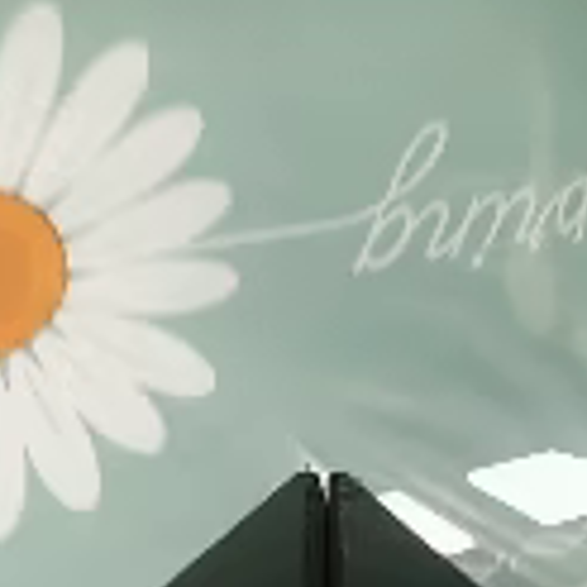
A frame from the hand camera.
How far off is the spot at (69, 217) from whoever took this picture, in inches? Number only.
9.9
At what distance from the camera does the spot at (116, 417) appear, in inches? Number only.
10.5
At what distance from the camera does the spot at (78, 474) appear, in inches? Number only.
10.4
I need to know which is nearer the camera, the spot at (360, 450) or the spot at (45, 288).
spot at (45, 288)
